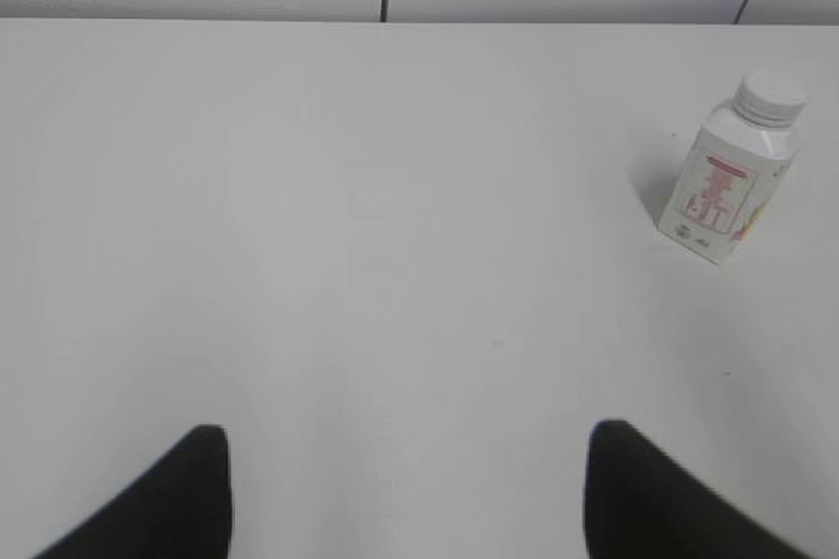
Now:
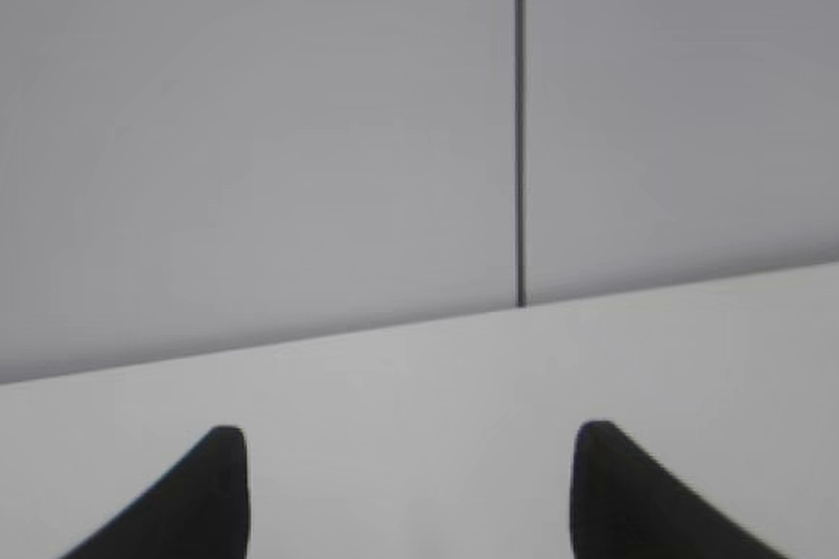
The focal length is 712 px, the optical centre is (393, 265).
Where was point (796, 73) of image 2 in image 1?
out of view
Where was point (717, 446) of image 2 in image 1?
[564, 139]
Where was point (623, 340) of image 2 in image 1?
[544, 77]
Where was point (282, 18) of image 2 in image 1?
out of view
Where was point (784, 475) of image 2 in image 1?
[590, 157]
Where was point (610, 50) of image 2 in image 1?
out of view
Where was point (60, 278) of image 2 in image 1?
out of view
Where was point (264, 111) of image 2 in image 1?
out of view
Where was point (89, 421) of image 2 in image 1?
[211, 62]
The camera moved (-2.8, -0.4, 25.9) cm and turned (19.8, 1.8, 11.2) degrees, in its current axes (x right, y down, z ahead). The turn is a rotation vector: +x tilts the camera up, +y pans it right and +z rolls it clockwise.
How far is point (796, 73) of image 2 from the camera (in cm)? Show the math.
Same point in image 1: out of view, so can't triangulate
Depth ≈ 45.0 cm
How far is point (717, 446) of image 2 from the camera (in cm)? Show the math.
Same point in image 1: (564, 139)
Lens distortion: small
With the camera's turn undone = (564, 139) rotated by (-19.8, -1.8, -11.2) degrees = (536, 358)
Disparity in x = 536 − 717 = -181 px
Pixels from centre = 536 − 393 = 143 px
Depth = (focal length × move right − pixels from centre × move ahead) ÷ disparity = (712 × (-2.8) − 143 × 25.9) ÷ (-181) = (-1993.6 − 3703.7) ÷ (-181) = -5697.3 ÷ (-181) = 31.5 cm
